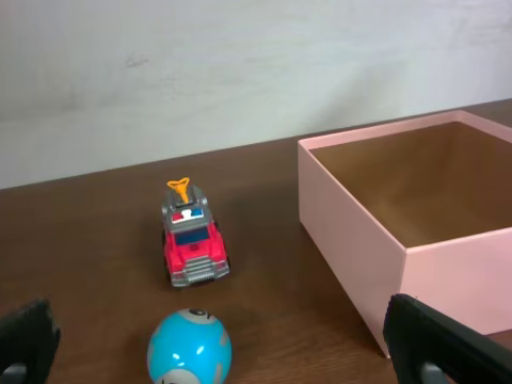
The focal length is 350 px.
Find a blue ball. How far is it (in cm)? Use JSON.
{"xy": [191, 348], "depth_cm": 22.6}
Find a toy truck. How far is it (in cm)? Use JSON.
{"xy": [197, 262], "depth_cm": 32.6}
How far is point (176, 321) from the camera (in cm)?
24.2
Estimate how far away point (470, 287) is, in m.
0.226
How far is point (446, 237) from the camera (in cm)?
35.5
